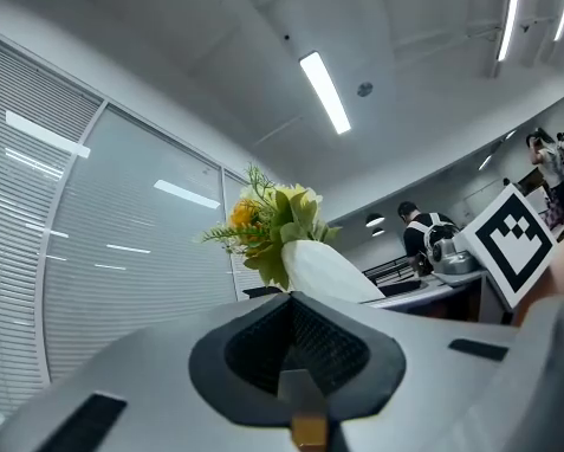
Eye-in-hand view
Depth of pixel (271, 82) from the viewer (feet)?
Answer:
6.4 feet
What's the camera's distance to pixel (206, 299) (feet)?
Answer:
3.3 feet
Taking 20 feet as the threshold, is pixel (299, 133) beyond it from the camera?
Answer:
no
